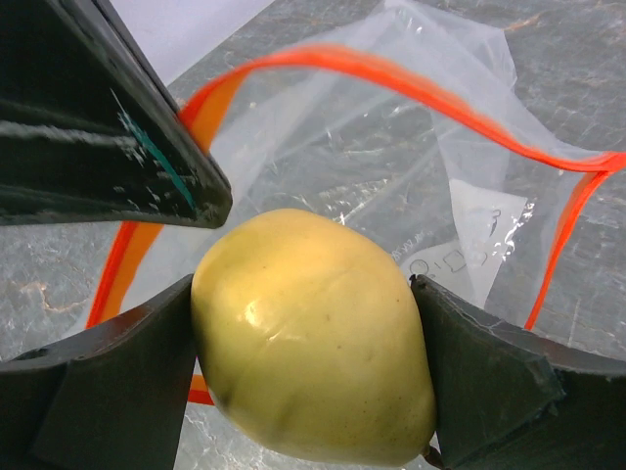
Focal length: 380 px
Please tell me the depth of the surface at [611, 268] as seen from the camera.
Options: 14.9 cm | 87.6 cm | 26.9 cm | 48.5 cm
26.9 cm
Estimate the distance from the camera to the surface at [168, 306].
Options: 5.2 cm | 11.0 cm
11.0 cm
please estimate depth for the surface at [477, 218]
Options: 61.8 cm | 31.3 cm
31.3 cm
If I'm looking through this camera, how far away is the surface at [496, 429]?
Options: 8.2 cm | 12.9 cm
8.2 cm
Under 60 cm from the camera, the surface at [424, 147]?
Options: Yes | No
Yes
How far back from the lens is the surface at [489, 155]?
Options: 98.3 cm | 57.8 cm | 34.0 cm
34.0 cm
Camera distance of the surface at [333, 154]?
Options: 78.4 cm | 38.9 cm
38.9 cm
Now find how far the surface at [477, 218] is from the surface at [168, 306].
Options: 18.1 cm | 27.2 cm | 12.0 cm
27.2 cm
